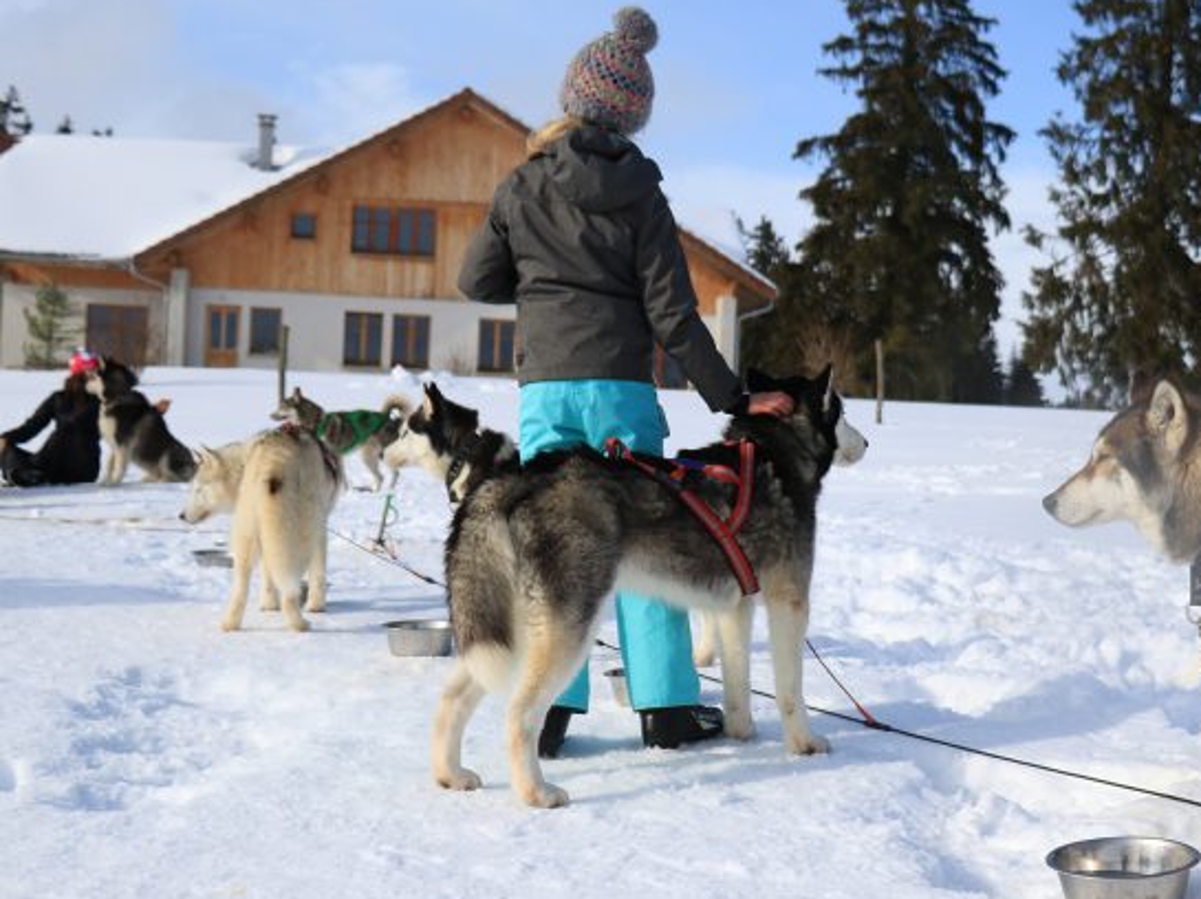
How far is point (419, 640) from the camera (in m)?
5.809
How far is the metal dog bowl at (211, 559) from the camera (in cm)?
800.8
